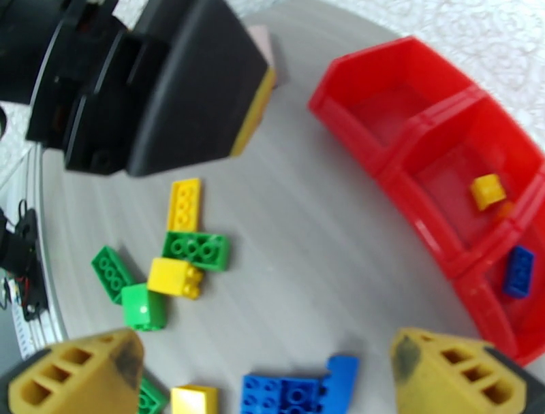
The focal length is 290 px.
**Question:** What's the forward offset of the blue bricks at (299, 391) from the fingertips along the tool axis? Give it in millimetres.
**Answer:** 50

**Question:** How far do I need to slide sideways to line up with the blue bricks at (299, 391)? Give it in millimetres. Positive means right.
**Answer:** 22

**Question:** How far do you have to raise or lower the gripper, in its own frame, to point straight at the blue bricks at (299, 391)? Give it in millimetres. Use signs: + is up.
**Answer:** -141

